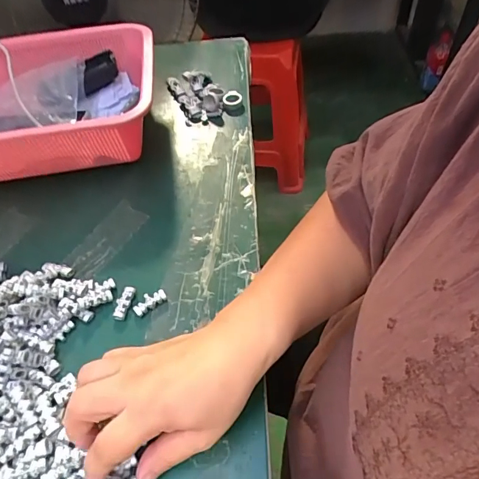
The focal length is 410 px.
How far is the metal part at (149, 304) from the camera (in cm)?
36.4
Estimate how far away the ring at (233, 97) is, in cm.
55.3
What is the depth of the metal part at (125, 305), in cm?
36.5
